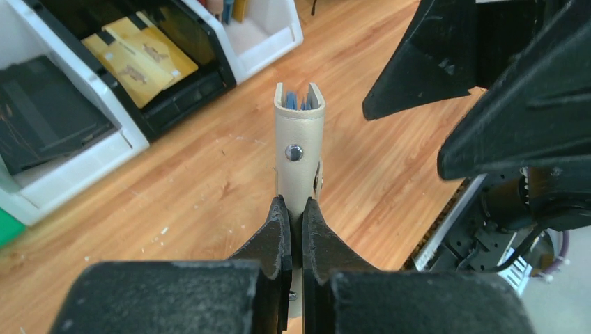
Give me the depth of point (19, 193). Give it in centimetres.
24.4

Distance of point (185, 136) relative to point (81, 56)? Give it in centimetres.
12.0

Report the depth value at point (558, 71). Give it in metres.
0.094

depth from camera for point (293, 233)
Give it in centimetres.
9.9

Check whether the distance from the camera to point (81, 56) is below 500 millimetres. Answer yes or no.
yes

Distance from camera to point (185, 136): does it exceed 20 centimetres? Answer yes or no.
yes

